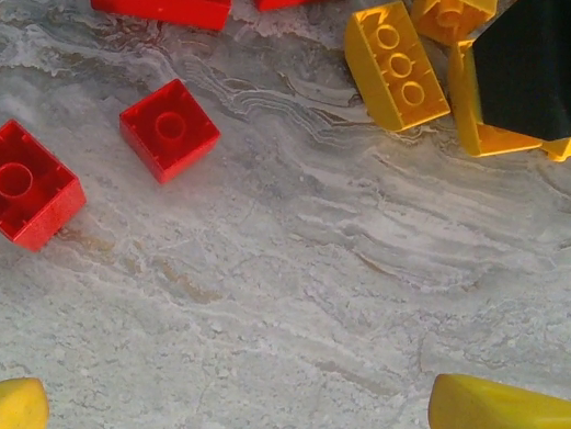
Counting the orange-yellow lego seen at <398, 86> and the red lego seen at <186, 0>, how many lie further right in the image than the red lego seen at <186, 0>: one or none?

One

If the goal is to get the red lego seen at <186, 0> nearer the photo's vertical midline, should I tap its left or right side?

Left

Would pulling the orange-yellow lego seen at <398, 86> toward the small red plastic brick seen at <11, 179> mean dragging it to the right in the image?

No

